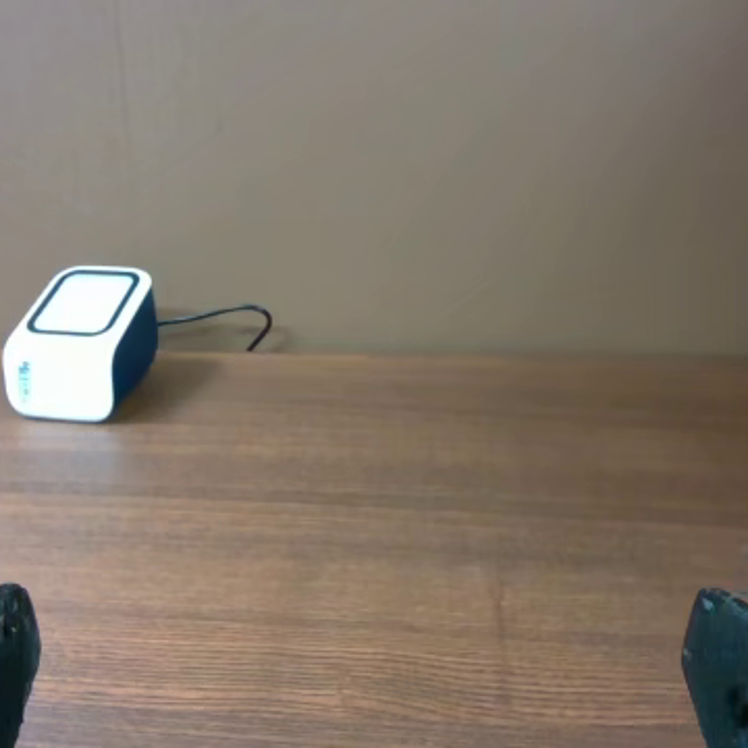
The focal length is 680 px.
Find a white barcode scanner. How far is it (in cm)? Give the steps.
Location: (79, 350)
Edges: (7, 343), (156, 343)
Size in the image = 156 − 7 = 149 px
True size ≈ 11.2 cm
Distance from the camera = focal length × true size / size in the image = 680 × 11.2 / 149 = 51.1 cm
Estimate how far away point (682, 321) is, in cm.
62.2
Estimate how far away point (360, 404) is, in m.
0.544
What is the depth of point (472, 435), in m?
0.500
